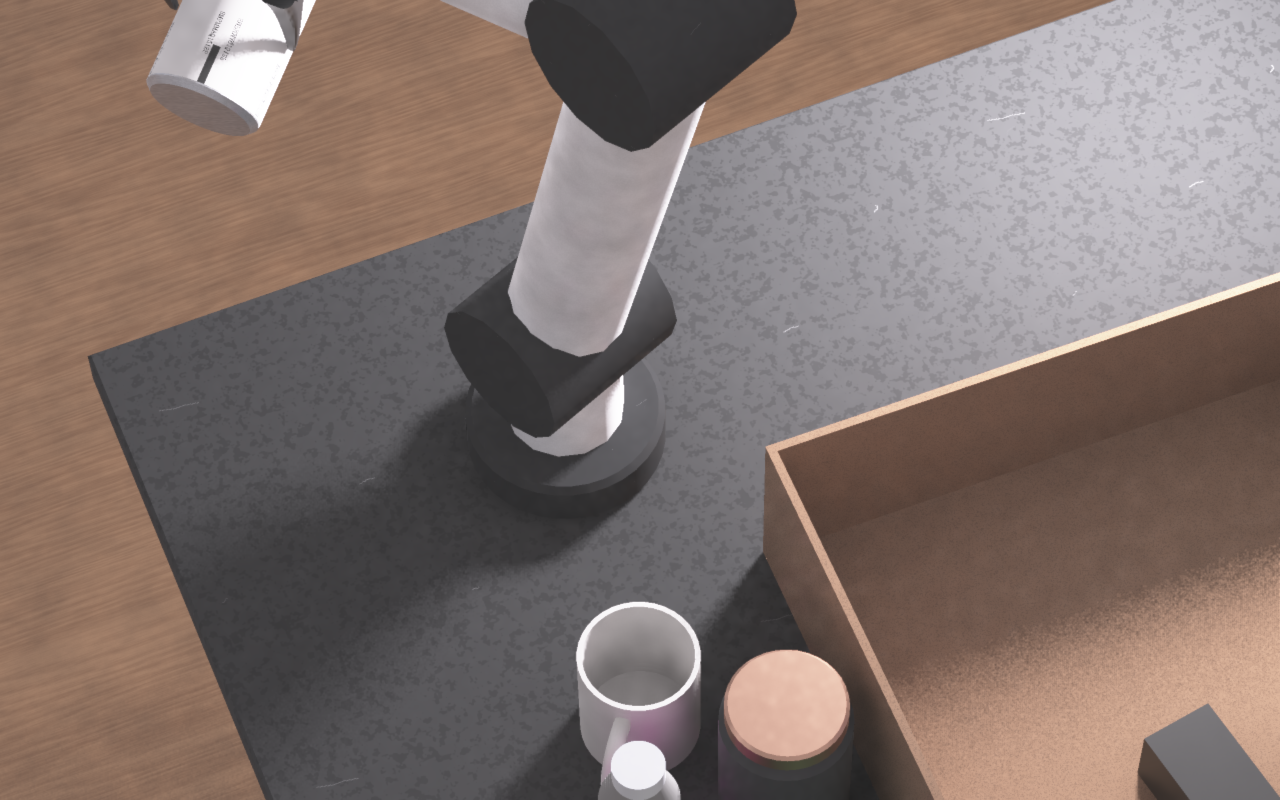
Q1. Can you tell how far the mug at <639, 682> is from the camera?
A1. 2.37 m

Q2. depth from camera for the spot at <480, 247>
A2. 2.55 m

Q3. how far is the jar at <785, 731> from the mug at <639, 682> in real life
A3. 0.16 m

Q4. what is distance between the spot at <704, 552> and the spot at <480, 247>
A4. 0.27 m

Q5. What's the depth to the spot at <1009, 414>?
A5. 2.39 m

